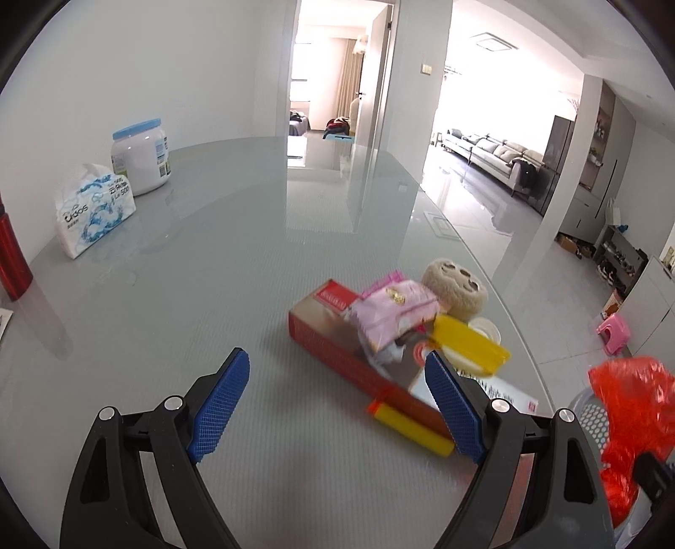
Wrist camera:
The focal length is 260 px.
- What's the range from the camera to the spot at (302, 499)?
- 12.4cm
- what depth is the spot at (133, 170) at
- 39.0cm
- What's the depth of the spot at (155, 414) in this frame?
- 5.9cm
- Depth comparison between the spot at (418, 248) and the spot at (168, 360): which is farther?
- the spot at (418, 248)
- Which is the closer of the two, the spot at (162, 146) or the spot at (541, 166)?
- the spot at (162, 146)
